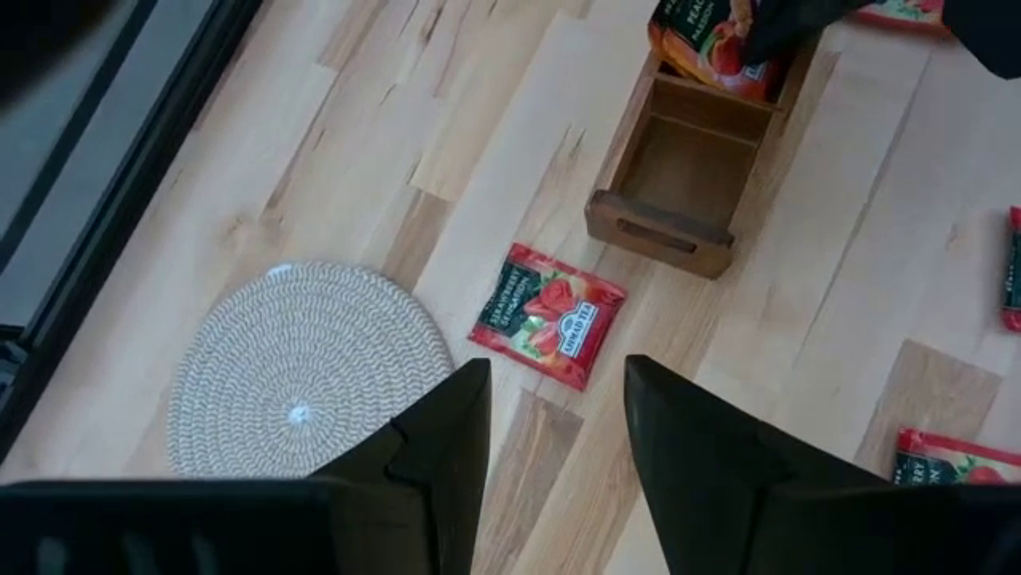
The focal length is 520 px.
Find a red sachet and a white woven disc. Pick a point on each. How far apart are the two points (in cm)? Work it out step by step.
Red sachet: at (547, 313), depth: about 30.6 cm
White woven disc: at (316, 353), depth: about 32.7 cm
Gap across the image: about 14.7 cm
Depth gap = 32.7 - 30.6 = 2.1 cm
Distance = sqrt(gap across the image^2 + depth gap^2) = sqrt(14.7^2 + 2.1^2) = 14.8 cm
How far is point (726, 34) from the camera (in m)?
0.265
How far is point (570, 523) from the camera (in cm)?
28.6
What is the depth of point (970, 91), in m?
0.286
